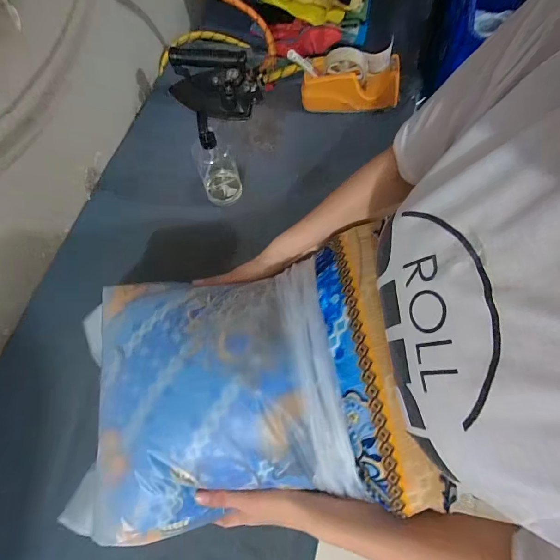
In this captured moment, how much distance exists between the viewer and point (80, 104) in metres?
0.67

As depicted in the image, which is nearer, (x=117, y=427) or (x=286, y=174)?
(x=117, y=427)

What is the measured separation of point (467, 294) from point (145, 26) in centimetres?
84.7

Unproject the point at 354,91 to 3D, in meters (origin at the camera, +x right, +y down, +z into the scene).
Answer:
(0.154, -0.391, 0.713)

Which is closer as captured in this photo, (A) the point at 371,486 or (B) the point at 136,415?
(A) the point at 371,486

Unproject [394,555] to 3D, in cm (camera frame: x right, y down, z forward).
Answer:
(11.3, 27.1, 34.0)

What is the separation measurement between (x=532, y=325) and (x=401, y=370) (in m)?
0.11

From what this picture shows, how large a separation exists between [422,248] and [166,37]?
3.089 ft

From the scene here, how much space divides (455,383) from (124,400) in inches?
14.17

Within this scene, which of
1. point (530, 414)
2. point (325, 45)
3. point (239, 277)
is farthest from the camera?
point (325, 45)

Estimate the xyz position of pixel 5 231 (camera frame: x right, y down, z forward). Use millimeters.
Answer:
(-450, -79, 565)

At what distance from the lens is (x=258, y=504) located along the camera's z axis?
389 millimetres

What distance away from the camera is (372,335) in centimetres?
36.0

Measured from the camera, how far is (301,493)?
399mm

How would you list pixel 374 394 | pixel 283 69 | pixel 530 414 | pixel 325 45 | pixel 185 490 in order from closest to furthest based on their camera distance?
1. pixel 530 414
2. pixel 374 394
3. pixel 185 490
4. pixel 283 69
5. pixel 325 45

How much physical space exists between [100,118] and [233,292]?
54.5 cm

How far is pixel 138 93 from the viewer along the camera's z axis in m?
0.78

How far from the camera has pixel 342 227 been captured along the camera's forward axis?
475mm

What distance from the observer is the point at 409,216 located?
28.6 cm

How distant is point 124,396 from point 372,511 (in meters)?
0.31

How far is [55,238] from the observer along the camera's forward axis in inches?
26.21

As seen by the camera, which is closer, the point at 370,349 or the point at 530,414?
the point at 530,414

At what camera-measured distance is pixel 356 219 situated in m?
0.47
